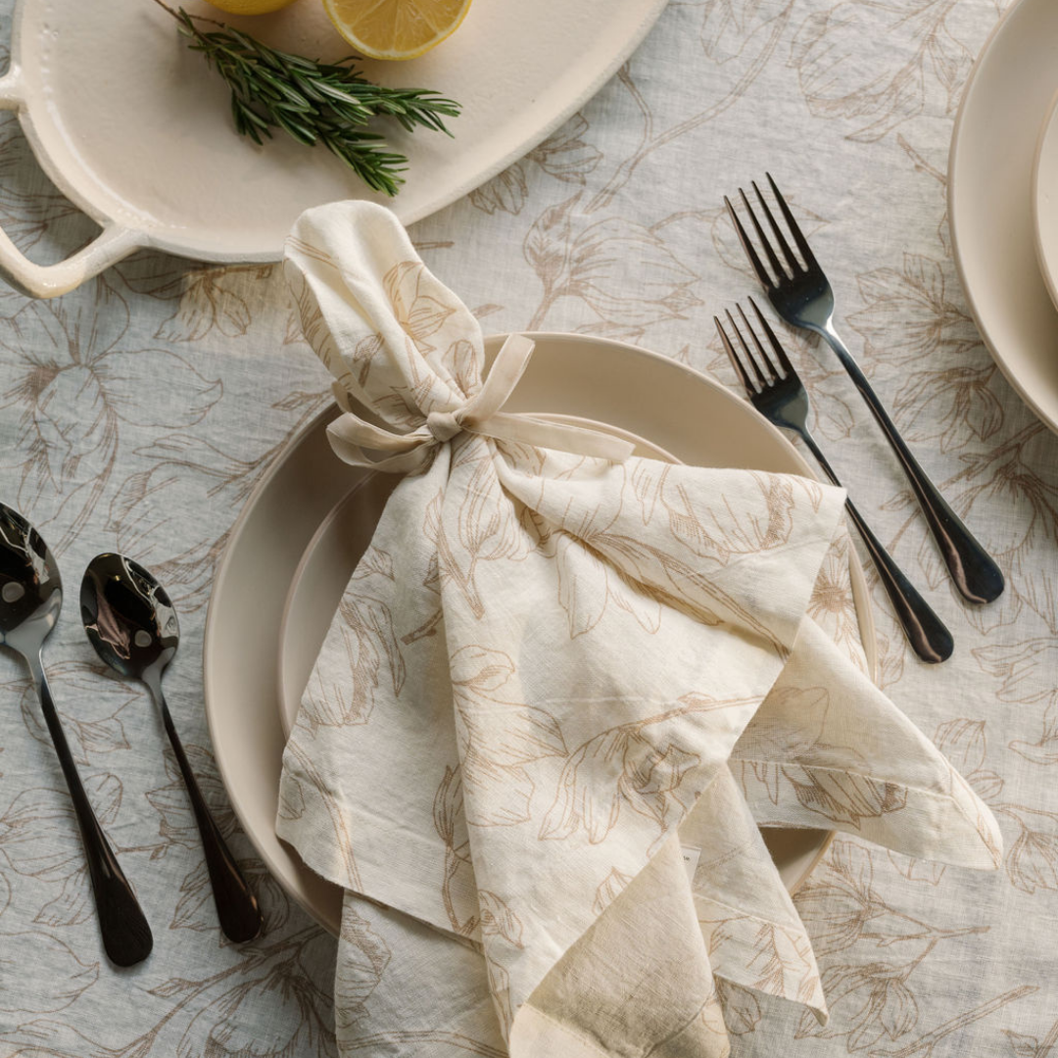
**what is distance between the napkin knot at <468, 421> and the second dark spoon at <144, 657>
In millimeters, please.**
That's roughly 189 mm.

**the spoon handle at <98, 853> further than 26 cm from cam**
Yes.

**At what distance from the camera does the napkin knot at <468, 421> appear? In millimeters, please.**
It's about 550 mm away.

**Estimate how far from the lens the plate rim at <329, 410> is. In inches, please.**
Approximately 22.9 in.

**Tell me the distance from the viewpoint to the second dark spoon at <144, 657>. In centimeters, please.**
The second dark spoon at <144, 657> sits about 62.5 cm away.

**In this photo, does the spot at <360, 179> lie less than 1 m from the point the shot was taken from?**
Yes.

